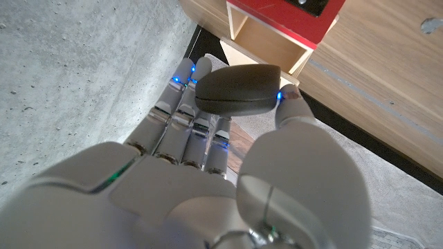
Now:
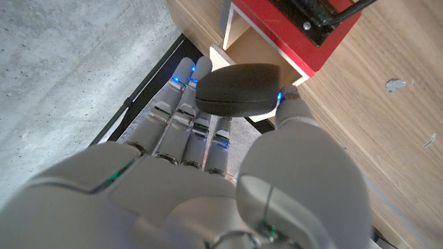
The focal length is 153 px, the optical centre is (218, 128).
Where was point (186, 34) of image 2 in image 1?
[201, 25]
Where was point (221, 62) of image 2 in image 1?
[232, 52]
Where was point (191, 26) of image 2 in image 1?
[204, 16]
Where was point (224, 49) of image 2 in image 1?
[233, 39]
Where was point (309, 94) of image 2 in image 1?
[335, 54]
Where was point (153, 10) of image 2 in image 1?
[168, 13]
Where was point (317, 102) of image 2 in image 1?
[346, 60]
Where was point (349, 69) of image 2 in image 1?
[372, 20]
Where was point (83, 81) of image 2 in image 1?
[130, 94]
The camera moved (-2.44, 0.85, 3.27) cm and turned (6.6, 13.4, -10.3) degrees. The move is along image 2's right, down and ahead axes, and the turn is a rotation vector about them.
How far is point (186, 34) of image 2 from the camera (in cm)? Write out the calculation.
In image 1: (201, 25)
Lens distortion: small, but non-square pixels can throw off triangulation
Depth ≈ 60.4 cm
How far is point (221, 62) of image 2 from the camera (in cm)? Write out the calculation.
In image 1: (232, 52)
Lens distortion: small, but non-square pixels can throw off triangulation
Depth ≈ 25.0 cm
